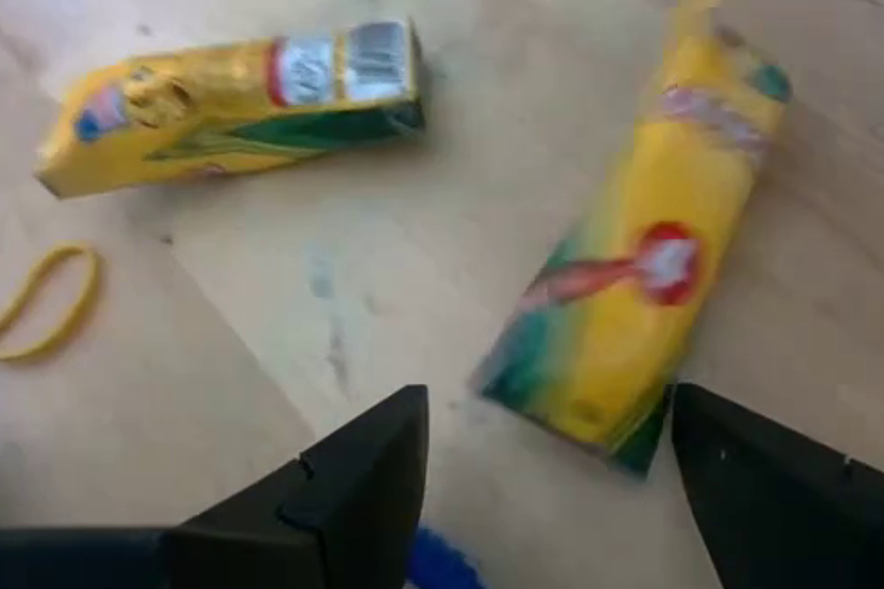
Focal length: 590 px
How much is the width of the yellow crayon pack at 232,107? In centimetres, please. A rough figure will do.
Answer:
3 centimetres
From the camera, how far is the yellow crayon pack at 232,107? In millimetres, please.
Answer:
140 millimetres
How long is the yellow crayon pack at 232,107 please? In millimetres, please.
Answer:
91 millimetres
